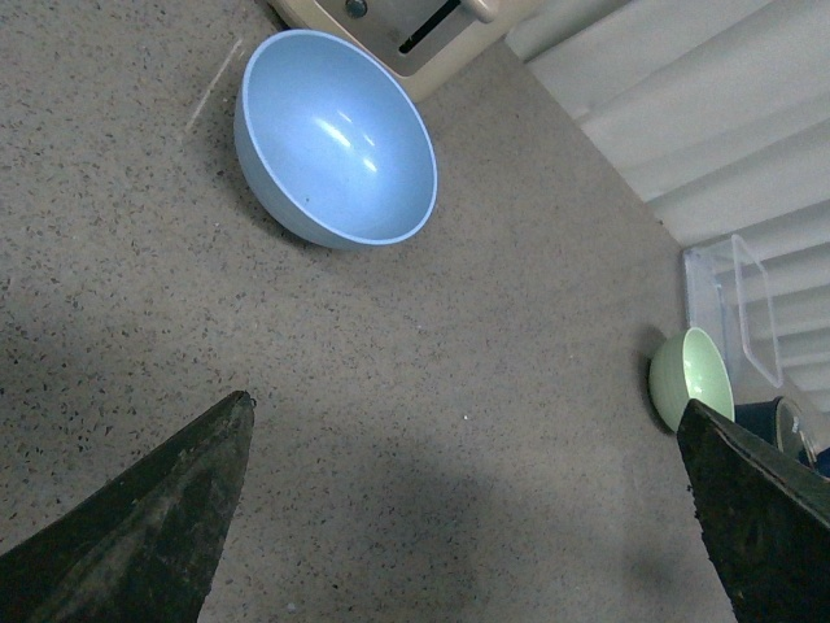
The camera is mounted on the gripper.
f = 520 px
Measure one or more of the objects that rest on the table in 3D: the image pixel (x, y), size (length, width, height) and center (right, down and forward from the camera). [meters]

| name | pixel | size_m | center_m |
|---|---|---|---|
| light blue bowl | [332, 147] | [0.135, 0.127, 0.055] | [-0.053, -0.095, 0.319] |

